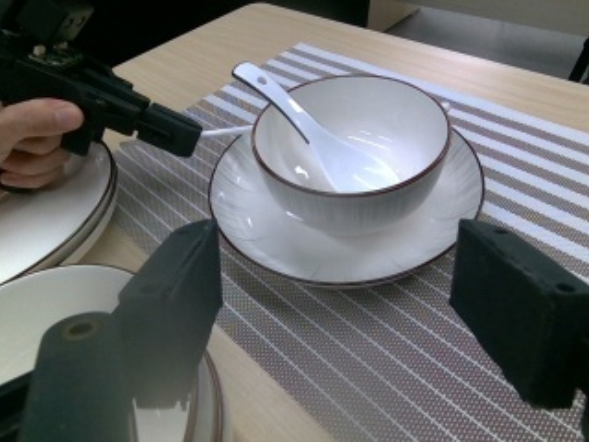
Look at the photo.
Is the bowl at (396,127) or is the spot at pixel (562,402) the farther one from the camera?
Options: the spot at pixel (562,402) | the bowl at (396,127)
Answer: the bowl at (396,127)
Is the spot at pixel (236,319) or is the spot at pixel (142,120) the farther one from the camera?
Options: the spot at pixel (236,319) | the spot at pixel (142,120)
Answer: the spot at pixel (142,120)
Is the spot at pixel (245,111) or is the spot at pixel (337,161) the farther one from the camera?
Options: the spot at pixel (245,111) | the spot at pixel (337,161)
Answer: the spot at pixel (245,111)
